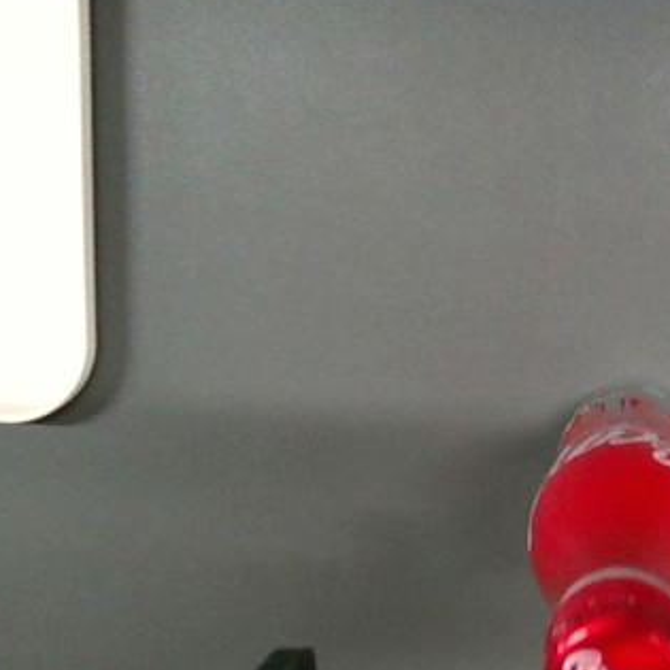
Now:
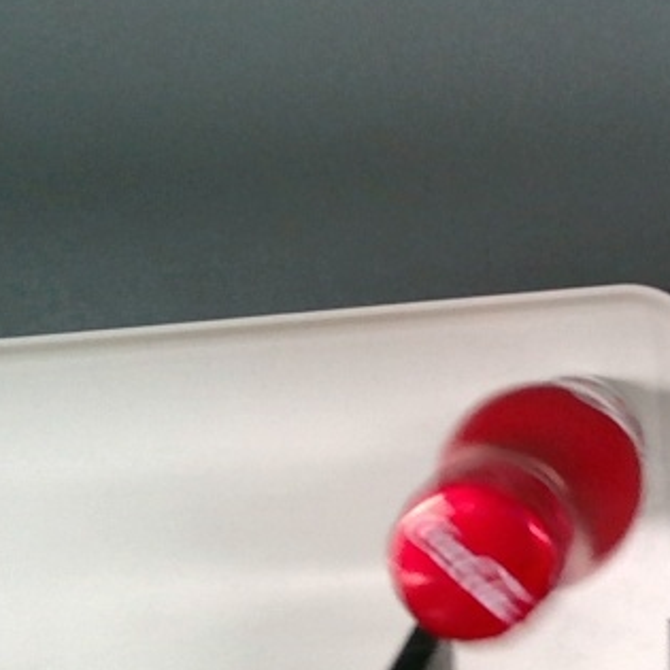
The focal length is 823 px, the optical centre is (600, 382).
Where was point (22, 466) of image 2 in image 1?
out of view
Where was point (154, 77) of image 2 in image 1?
out of view
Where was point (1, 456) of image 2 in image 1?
out of view
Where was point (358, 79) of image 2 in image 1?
out of view
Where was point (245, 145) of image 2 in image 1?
out of view
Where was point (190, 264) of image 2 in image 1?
out of view
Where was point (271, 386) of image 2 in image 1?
out of view
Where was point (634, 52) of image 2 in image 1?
out of view
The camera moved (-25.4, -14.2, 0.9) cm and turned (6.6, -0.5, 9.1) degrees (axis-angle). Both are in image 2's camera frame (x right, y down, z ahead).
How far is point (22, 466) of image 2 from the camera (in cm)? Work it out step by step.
Match in image 1: out of view, so can't triangulate
Depth ≈ 30.7 cm
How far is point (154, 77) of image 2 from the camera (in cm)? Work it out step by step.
Match in image 1: out of view, so can't triangulate
Depth ≈ 30.4 cm
